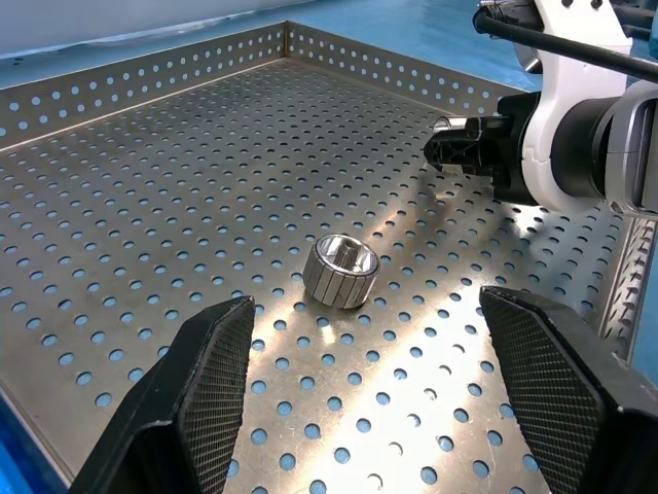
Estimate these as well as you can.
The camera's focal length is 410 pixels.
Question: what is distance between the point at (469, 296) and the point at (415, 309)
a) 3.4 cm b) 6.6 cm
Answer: a

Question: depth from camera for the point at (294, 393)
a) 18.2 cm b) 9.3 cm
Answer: a

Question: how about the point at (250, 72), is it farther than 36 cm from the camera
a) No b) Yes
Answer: b

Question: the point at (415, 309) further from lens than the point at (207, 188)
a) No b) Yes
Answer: a

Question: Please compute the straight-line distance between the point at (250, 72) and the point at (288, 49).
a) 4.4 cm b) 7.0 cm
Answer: b

